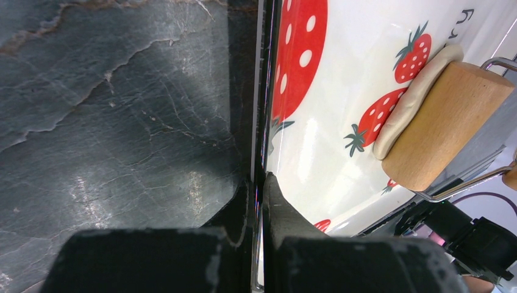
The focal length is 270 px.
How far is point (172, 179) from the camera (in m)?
0.123
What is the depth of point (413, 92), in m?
0.185
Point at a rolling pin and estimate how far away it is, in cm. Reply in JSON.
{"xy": [469, 91], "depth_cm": 16.9}
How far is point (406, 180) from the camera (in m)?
0.211
